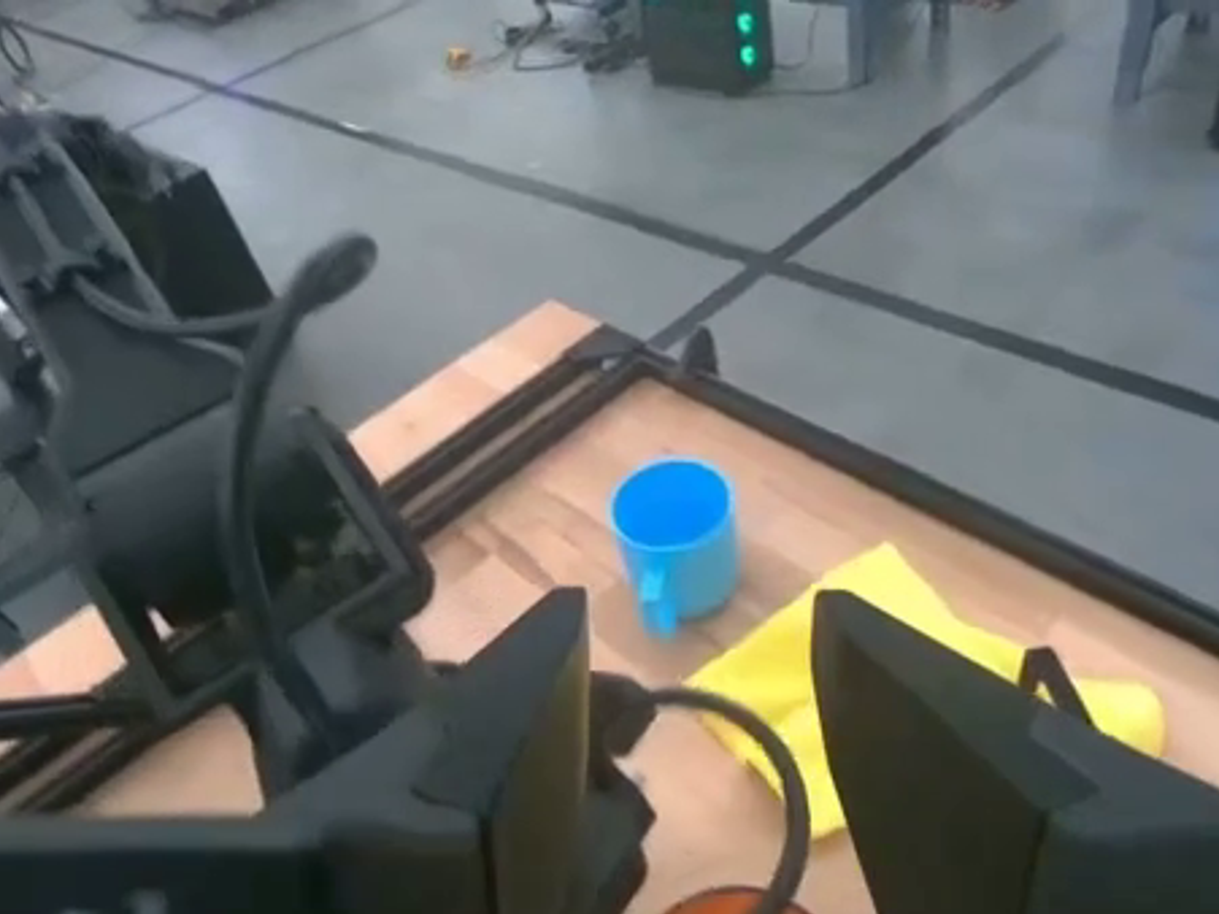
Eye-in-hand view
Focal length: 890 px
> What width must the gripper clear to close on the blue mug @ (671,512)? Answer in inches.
3.1 inches
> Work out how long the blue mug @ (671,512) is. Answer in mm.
116 millimeters
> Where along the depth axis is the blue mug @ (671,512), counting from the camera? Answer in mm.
668 millimeters
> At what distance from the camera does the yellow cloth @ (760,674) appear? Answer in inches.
23.3 inches
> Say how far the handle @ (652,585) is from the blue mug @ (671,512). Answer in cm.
8.3 centimeters
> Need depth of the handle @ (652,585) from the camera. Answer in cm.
60.2 centimeters
